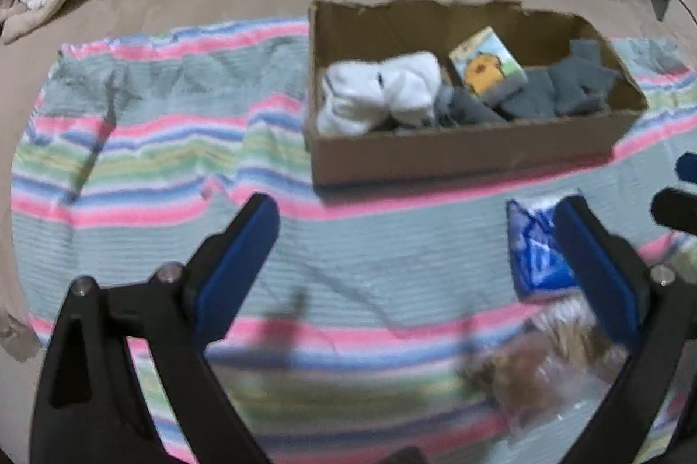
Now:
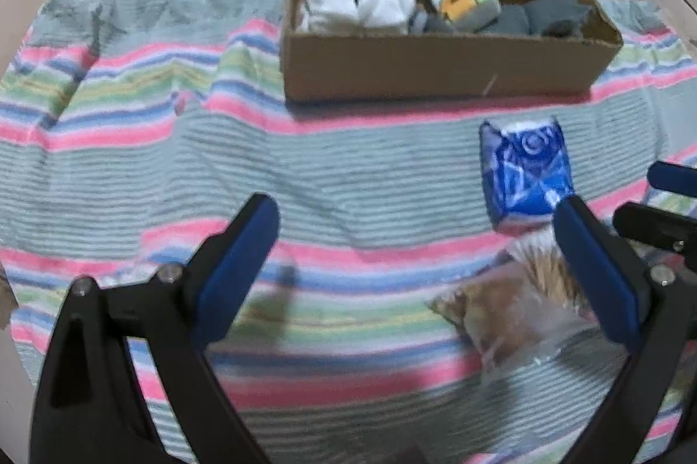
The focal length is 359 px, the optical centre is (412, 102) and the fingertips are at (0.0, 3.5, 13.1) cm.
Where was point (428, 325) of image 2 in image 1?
[458, 391]
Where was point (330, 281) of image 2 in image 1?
[366, 359]
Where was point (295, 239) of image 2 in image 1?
[332, 324]
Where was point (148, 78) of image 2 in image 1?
[170, 157]
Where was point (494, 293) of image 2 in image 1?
[519, 360]
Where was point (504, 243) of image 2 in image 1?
[529, 313]
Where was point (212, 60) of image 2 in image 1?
[234, 137]
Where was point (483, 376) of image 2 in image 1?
[508, 437]
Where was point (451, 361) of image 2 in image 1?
[479, 422]
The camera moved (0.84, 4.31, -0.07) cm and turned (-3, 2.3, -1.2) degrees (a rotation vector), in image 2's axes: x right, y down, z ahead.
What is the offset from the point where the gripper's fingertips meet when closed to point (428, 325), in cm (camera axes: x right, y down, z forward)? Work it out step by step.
In image 1: (458, 391)
Lens distortion: too large to triangulate
Depth ≈ 18.0 cm
Right of the camera ≈ 0.9 cm
Down from the camera ≈ 13.1 cm
Offset = (right, down, depth) − fingertips = (0.9, 13.1, 18.0) − (0.0, 3.5, 13.1) = (0.9, 9.6, 4.9) cm
Between the fingers? no
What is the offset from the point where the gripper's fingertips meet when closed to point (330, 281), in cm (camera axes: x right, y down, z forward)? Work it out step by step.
In image 1: (366, 359)
Lens distortion: too large to triangulate
Depth ≈ 17.2 cm
Right of the camera ≈ -4.4 cm
Down from the camera ≈ 9.6 cm
Offset = (right, down, depth) − fingertips = (-4.4, 9.6, 17.2) − (0.0, 3.5, 13.1) = (-4.4, 6.1, 4.1) cm
Between the fingers? no
